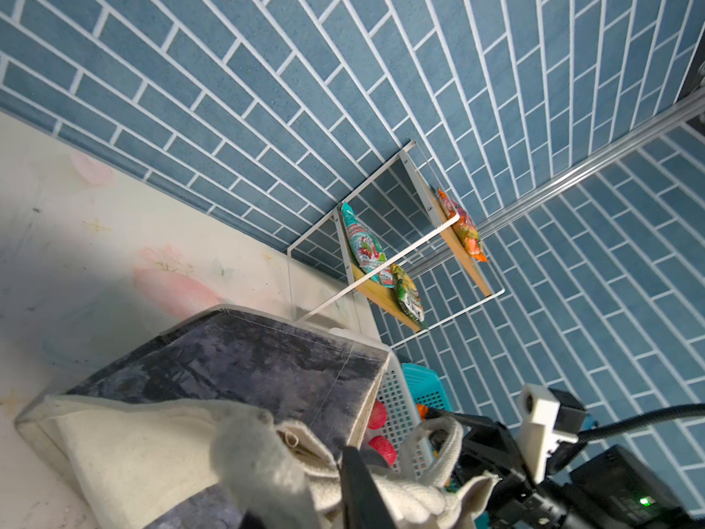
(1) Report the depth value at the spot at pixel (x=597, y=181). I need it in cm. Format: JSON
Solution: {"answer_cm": 86.8}
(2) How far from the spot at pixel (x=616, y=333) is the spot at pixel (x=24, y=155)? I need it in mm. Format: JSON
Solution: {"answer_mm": 1117}
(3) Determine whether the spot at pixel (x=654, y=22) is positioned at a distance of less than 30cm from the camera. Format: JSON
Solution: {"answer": false}
